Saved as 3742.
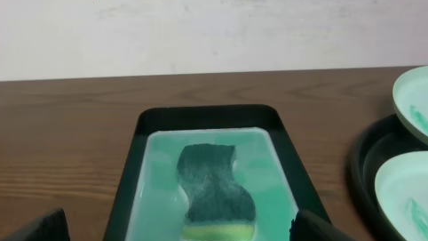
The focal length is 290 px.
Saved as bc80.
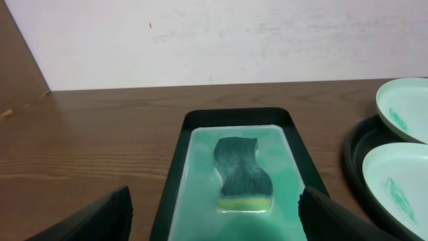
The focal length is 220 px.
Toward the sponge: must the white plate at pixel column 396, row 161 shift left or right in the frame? left
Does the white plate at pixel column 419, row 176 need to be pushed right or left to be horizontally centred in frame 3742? left
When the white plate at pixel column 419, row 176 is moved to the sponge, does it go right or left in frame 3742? left
